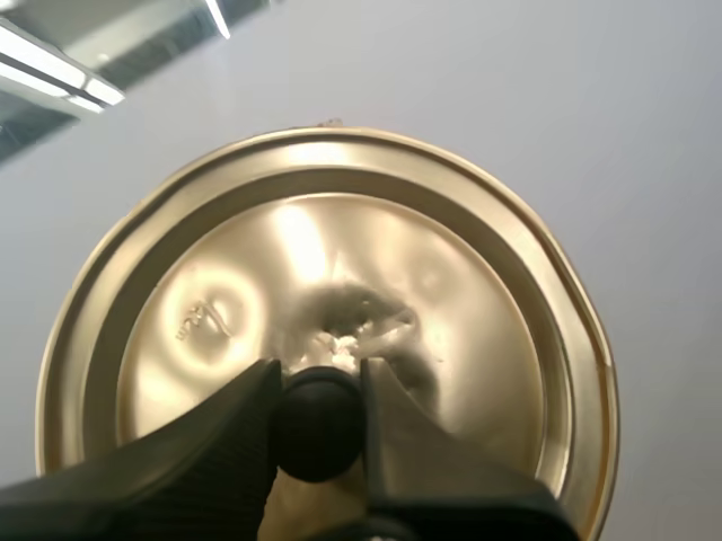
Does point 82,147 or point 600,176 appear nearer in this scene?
point 82,147

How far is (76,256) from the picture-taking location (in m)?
0.354

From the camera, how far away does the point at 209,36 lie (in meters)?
0.342

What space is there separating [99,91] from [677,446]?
0.681 metres

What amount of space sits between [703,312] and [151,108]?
1.857 feet

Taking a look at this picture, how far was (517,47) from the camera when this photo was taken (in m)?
0.382

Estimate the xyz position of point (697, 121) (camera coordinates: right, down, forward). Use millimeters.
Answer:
(312, -135, 410)

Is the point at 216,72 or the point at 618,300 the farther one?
the point at 618,300

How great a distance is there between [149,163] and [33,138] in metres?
0.091

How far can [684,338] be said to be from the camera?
1.521ft

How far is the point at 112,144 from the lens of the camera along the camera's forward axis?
1.143ft

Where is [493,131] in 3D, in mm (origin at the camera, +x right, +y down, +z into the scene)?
(113, -118, 390)

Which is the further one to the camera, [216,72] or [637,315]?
[637,315]

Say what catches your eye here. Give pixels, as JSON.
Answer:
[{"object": "gold lid", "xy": [339, 272]}]

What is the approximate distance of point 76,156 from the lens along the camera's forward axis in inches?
13.69

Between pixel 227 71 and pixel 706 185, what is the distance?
0.456 meters

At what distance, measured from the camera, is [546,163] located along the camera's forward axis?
402mm

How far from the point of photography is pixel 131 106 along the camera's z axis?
347mm
